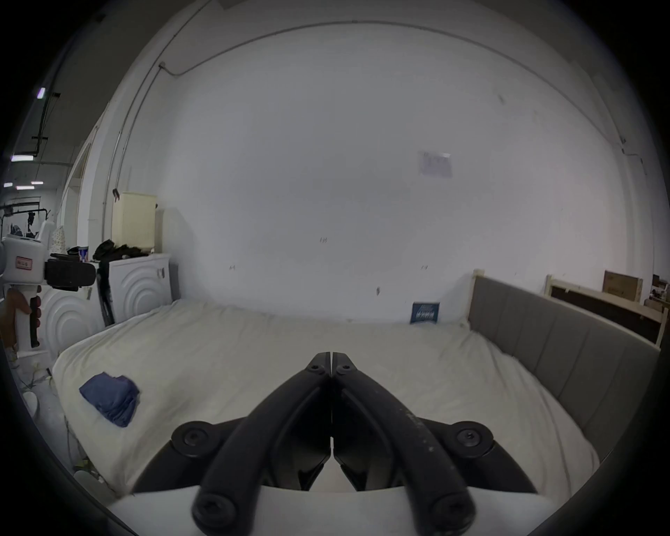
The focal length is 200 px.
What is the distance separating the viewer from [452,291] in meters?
1.091

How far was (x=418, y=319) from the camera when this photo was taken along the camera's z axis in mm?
1136

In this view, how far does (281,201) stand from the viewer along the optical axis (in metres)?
1.170

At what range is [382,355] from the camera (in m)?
0.737

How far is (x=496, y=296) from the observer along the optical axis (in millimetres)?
746

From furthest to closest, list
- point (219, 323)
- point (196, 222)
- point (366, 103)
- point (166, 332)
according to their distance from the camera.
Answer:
point (196, 222), point (366, 103), point (219, 323), point (166, 332)

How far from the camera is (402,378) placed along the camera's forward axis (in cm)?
58.1

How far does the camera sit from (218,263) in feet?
4.207

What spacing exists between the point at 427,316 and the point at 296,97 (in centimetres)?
174.7

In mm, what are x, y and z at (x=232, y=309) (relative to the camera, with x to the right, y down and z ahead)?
(-663, 261, 1154)

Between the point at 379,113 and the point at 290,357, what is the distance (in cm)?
146.0

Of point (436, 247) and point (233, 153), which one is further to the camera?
point (233, 153)

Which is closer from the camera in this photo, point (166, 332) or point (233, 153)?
point (166, 332)

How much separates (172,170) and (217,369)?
1815mm

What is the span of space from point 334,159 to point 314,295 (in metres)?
0.849

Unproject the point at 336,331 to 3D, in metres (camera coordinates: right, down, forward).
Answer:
(0.005, 0.320, 0.980)

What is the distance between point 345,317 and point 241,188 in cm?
110.4

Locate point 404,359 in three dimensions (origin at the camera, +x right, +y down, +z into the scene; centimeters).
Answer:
(27.2, 35.8, 69.9)

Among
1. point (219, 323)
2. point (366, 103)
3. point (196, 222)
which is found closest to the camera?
point (219, 323)

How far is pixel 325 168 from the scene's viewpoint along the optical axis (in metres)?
1.109

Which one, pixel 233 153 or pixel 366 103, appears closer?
pixel 366 103

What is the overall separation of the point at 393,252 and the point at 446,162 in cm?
68.7

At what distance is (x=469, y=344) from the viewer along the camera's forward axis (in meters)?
0.739
